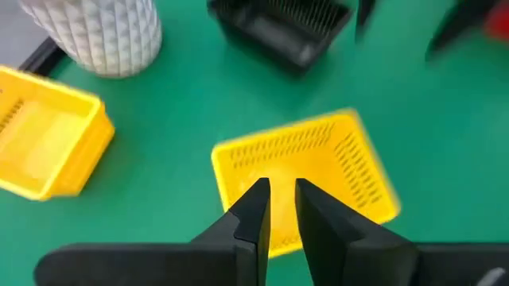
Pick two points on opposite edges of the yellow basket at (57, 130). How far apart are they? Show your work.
Actual span ~ 12.0 cm
Edge pixels: (25, 196), (61, 85)
Span in pixels = sqrt((61 - 25)**2 + (196 - 85)**2) = 117 px
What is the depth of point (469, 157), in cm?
31.6
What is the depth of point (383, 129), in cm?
33.0
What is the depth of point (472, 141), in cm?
32.4
